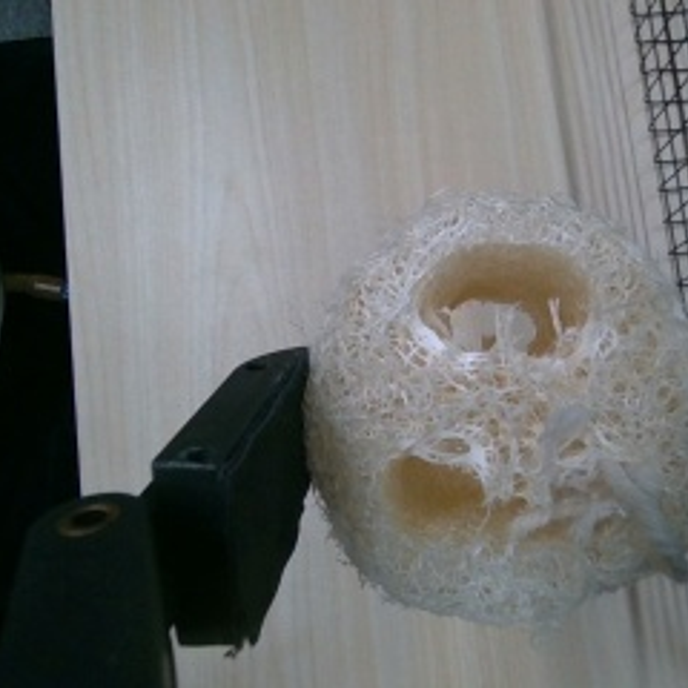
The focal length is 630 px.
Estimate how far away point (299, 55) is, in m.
0.265
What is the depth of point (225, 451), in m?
0.069
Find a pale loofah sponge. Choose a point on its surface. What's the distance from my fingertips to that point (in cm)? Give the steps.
Where the fingertips would meet: at (486, 380), depth ≈ 11.2 cm
Pale loofah sponge: at (520, 431), depth ≈ 7.8 cm
Forward = object depth - fingertip depth = 7.8 - 11.2 = -3.4 cm
Right of the fingertips ≈ 0.1 cm
Down from the fingertips ≈ 0.4 cm
Total distance = sqrt(forward^2 + right^2 + down^2) = sqrt((-3.4)^2 + 0.1^2 + 0.4^2) = 3.4 cm
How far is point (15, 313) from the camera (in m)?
0.353
